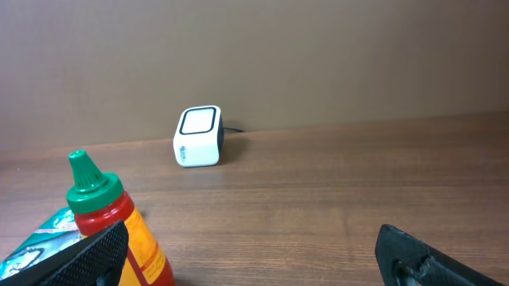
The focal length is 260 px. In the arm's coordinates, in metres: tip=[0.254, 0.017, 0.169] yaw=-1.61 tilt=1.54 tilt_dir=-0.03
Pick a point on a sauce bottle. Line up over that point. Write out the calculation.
Sauce bottle: pixel (145, 245)
Going straight down, the gripper lands: below the image
Offset right in the image: about -0.116 m
Offset up in the image: about 0.103 m
Image right, in the arm's axes = (cos(yaw), sin(yaw)) = (cos(-1.61), sin(-1.61)) = (-0.039, -0.999)
Image up, in the arm's axes = (-sin(yaw), cos(yaw)) = (0.999, -0.039)
Move = offset right * image right + offset up * image up = -0.116 * (-0.039, -0.999) + 0.103 * (0.999, -0.039) = (0.107, 0.112) m
Goal = tip + move = (0.254, 0.017) + (0.107, 0.112) = (0.361, 0.129) m
Length of the move = sqrt(0.107^2 + 0.112^2) = 0.155 m
Lined up before the move (within 0.02 m)? 0.155 >= 0.02, so no
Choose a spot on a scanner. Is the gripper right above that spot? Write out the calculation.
Scanner: pixel (199, 137)
Going straight down, the gripper lands: below the image
Offset right in the image: about -0.123 m
Offset up in the image: about 0.382 m
Image right, in the arm's axes = (cos(yaw), sin(yaw)) = (cos(-1.61), sin(-1.61)) = (-0.039, -0.999)
Image up, in the arm's axes = (-sin(yaw), cos(yaw)) = (0.999, -0.039)
Move = offset right * image right + offset up * image up = -0.123 * (-0.039, -0.999) + 0.382 * (0.999, -0.039) = (0.386, 0.108) m
Goal = tip + move = (0.254, 0.017) + (0.386, 0.108) = (0.640, 0.125) m
Length of the move = sqrt(0.386^2 + 0.108^2) = 0.401 m
Lined up (within 0.02 m)? 0.401 >= 0.02, so no
